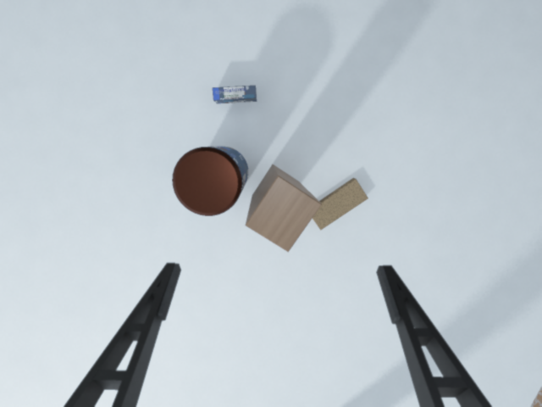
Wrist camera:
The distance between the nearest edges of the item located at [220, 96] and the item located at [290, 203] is 0.082 metres.
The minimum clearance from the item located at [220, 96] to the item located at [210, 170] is 0.054 metres.
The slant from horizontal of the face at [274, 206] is 0°.
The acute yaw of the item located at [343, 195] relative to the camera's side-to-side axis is 35°.
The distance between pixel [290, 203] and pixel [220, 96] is 0.180 metres.
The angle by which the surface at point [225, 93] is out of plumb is 90°.
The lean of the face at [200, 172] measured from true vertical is 90°.
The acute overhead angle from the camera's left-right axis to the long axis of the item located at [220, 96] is 3°.
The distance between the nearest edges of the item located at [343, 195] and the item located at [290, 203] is 0.030 metres.
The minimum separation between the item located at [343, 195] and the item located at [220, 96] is 0.156 metres.
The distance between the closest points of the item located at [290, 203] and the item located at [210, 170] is 0.016 metres.
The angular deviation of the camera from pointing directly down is 12°.
